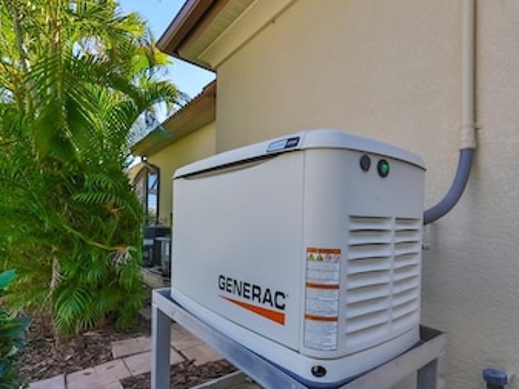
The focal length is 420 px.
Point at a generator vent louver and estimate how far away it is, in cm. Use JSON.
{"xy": [382, 272], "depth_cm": 135.6}
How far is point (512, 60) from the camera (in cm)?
193.1
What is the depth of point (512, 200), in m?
1.92
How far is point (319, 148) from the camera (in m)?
1.22
